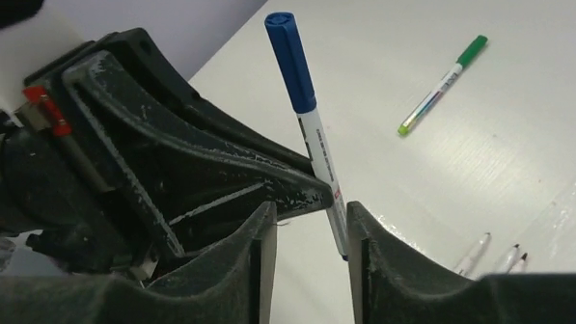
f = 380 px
the blue cap at (281, 26) L-R distance from jaws	left by 11 millimetres
the green pen at (478, 43) L/R of the fingertips	right
the blue cap at (281, 26) forward distance from tips along the approach axis	51 millimetres
